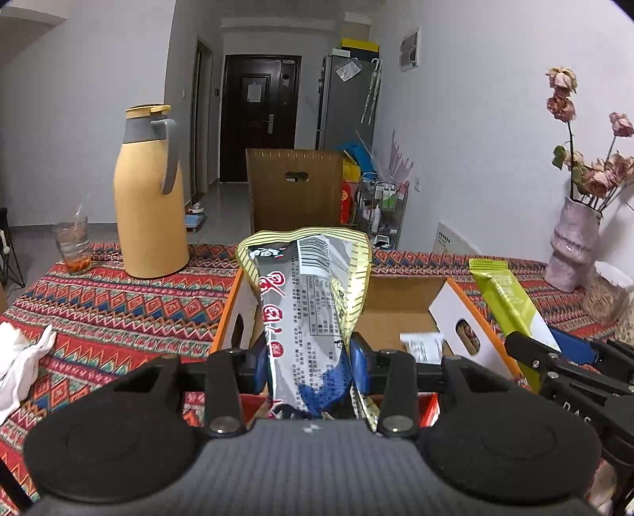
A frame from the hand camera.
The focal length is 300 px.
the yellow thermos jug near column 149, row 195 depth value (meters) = 0.431
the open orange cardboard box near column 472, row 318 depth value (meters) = 0.361
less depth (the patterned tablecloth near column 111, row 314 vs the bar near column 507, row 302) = bar
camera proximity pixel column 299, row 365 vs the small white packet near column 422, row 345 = pixel column 299, row 365
